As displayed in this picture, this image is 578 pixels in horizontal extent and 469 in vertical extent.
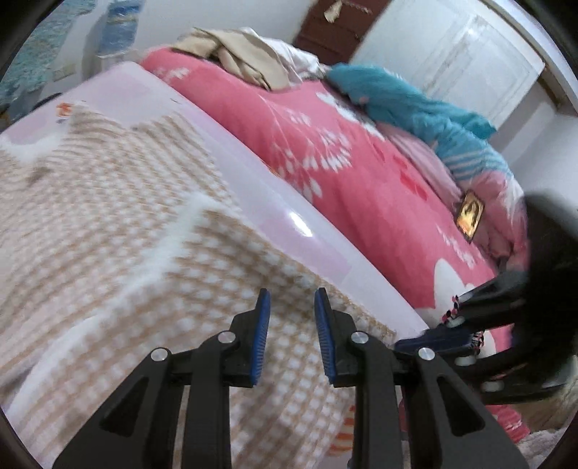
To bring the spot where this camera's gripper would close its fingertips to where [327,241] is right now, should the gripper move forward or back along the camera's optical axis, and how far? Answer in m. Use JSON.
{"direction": "forward", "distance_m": 0.103}

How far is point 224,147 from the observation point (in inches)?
9.37

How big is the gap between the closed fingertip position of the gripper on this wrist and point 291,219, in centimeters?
11.1

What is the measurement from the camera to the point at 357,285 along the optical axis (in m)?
0.219

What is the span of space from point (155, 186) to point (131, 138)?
0.076m

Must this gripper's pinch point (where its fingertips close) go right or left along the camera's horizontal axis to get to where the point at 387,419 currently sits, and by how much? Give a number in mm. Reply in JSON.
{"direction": "right", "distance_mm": 26}

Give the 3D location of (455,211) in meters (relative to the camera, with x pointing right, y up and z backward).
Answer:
(0.446, 0.082, -0.482)

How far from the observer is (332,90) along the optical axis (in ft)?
2.210

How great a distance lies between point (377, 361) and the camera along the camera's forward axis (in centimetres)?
6.4

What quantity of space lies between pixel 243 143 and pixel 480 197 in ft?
2.040

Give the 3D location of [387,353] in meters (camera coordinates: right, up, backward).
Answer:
(0.035, -0.041, -0.068)

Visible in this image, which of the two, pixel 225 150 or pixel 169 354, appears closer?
pixel 169 354

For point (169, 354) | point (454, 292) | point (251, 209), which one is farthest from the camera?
point (454, 292)

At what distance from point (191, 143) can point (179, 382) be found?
218 mm

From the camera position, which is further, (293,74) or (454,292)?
(293,74)

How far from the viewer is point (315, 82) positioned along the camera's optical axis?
2.157ft

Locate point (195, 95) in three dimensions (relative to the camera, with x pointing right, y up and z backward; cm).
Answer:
(-16.4, 24.8, -29.2)

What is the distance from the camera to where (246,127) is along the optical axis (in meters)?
0.291

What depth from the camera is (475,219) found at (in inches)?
17.44

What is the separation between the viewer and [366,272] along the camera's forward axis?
23.7cm

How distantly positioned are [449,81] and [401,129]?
1.793 meters

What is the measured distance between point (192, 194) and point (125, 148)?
9.2 cm

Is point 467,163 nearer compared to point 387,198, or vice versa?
point 387,198

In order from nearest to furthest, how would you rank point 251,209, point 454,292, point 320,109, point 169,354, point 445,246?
point 169,354 → point 251,209 → point 454,292 → point 445,246 → point 320,109

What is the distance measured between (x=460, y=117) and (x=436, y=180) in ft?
0.987

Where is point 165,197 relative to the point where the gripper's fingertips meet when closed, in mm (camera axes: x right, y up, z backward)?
(-104, 70, -28)

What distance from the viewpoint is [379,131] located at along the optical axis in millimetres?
575
